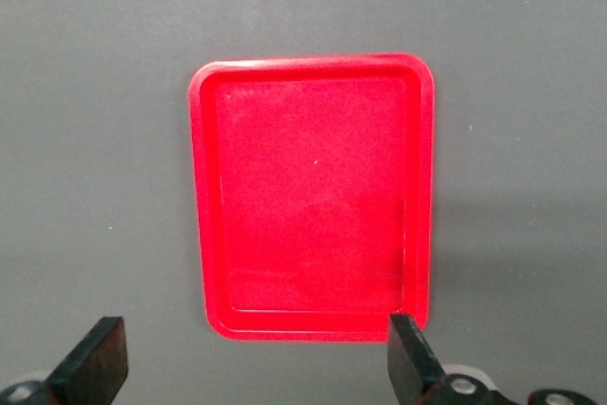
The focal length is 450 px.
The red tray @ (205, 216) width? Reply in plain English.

About 269mm, judging by the image.

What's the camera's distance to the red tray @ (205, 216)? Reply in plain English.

It's roughly 527mm from the lens.

